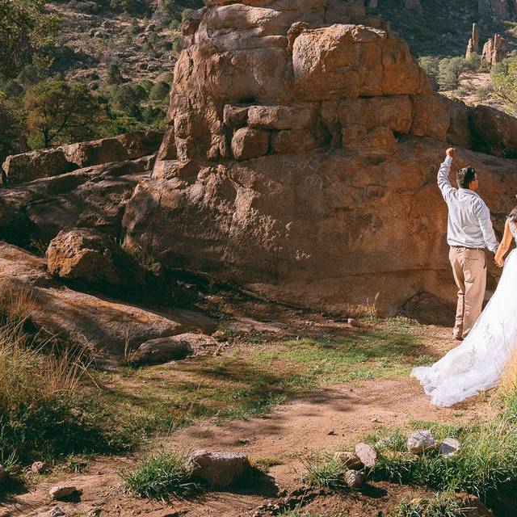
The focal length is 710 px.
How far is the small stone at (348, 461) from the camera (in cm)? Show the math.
Endpoints: (334, 459), (360, 461)
Physical size ≈ 15.2 cm
Size in pixels = sqrt((360 - 334)^2 + (461 - 459)^2) = 26 px
Distance from the camera = focal length * physical size / size in pixels = 710 * 15.2 / 26 = 415.1 cm
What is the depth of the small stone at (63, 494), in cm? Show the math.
Endpoints: (49, 494), (80, 492)
Physical size ≈ 17.4 cm
Size in pixels = sqrt((80 - 49)^2 + (494 - 492)^2) = 31 px
Distance from the camera = focal length * physical size / size in pixels = 710 * 17.4 / 31 = 398.5 cm
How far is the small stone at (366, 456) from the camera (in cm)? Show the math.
Endpoints: (366, 443), (366, 467)
Physical size ≈ 14.0 cm
Size in pixels = 467 - 443 = 24 px
Distance from the camera = focal length * physical size / size in pixels = 710 * 14.0 / 24 = 414.2 cm
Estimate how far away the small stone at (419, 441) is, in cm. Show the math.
Endpoints: (406, 442), (436, 442)
Physical size ≈ 17.7 cm
Size in pixels = 436 - 406 = 30 px
Distance from the camera = focal length * physical size / size in pixels = 710 * 17.7 / 30 = 418.9 cm
